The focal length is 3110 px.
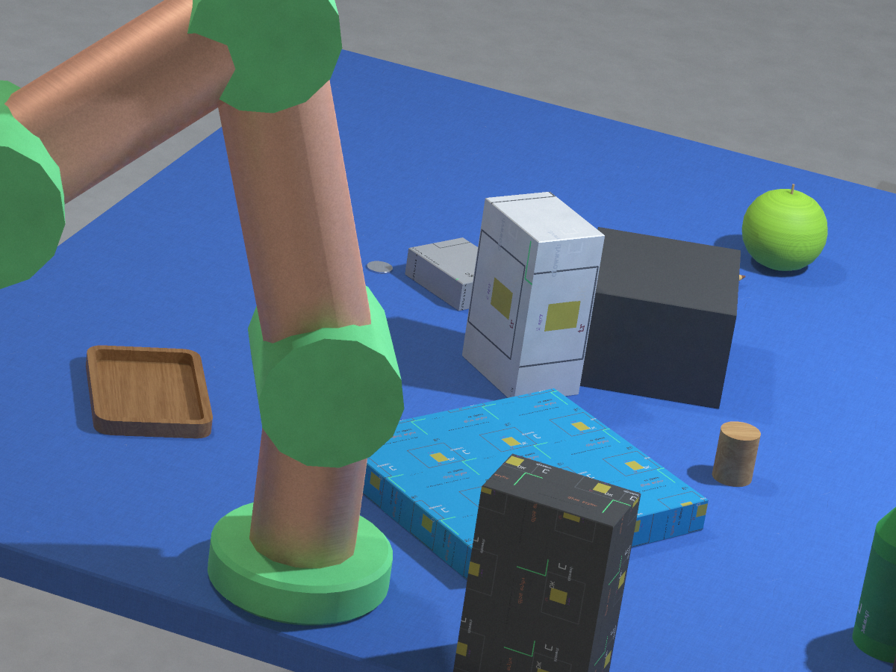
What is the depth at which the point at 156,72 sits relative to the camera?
212.4 cm

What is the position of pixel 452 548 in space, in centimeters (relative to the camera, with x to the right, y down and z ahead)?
(0.4, 16.8, 245.2)

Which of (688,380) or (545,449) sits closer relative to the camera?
(545,449)

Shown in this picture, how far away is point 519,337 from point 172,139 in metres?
2.386

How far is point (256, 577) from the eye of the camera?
2.340m

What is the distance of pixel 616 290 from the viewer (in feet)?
9.018

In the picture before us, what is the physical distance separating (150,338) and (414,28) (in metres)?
2.943

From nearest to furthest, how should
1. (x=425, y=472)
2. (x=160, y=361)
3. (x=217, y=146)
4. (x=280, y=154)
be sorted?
(x=280, y=154)
(x=425, y=472)
(x=160, y=361)
(x=217, y=146)

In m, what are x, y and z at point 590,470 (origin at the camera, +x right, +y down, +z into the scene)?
(0.118, 0.111, 2.575)

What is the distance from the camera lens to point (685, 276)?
2795mm

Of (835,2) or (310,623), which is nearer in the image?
(310,623)

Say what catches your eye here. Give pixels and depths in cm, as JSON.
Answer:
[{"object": "coin", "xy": [379, 267], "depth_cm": 294.9}]

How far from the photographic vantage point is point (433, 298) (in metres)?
2.908

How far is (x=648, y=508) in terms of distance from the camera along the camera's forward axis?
8.290ft

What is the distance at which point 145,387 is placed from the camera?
2662 millimetres

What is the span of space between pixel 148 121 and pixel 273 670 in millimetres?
1590

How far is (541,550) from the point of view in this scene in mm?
2245

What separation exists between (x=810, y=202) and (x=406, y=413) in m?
0.564
